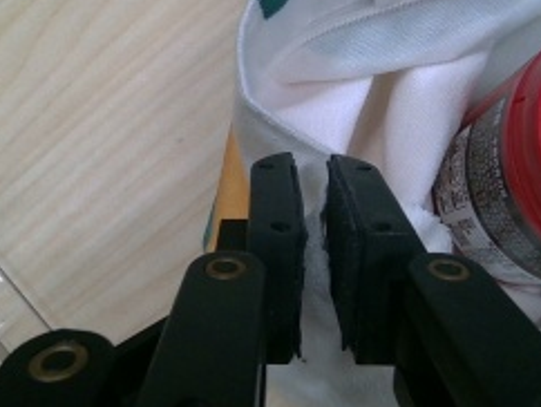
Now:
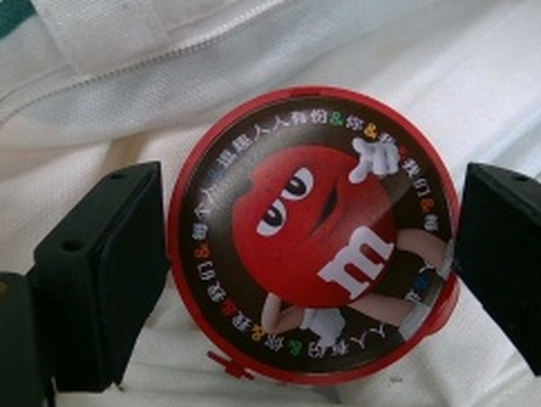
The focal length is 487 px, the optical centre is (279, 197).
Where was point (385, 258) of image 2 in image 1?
out of view
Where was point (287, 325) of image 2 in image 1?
out of view
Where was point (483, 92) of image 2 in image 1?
out of view
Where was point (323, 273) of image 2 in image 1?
out of view
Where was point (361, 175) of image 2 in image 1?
out of view
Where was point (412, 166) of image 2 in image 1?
out of view
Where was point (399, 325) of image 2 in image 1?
out of view
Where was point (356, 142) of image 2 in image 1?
out of view
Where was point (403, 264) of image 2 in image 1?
out of view
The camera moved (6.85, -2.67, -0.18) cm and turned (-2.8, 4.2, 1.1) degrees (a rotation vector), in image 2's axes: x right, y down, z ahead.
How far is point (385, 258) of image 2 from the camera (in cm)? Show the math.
Same point in image 1: out of view, so can't triangulate
Depth by eye: about 10.3 cm
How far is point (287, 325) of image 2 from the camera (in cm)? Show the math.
Same point in image 1: out of view, so can't triangulate
Depth by eye: about 10.0 cm
